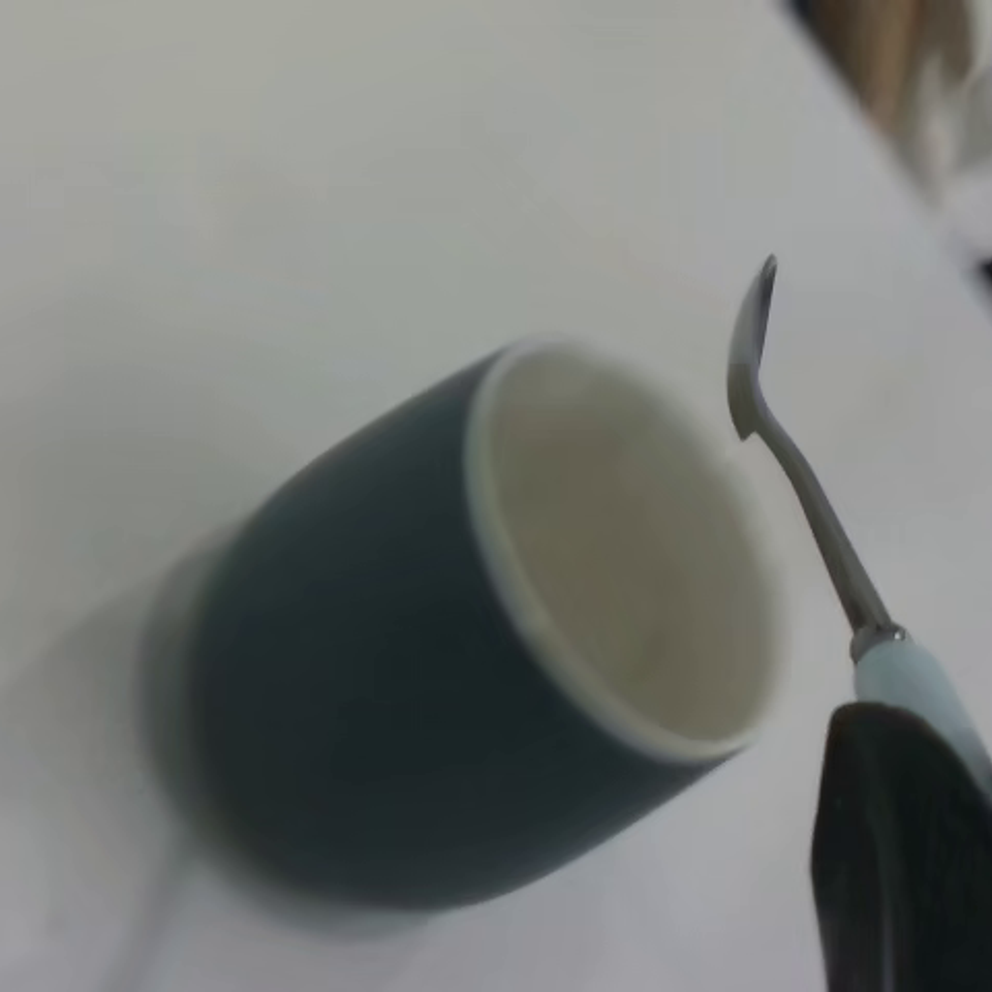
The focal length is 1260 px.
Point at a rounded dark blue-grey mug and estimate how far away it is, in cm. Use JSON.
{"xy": [482, 639], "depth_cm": 20.4}
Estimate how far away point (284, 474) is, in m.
0.30
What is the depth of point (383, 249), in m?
0.36
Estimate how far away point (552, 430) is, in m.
0.23
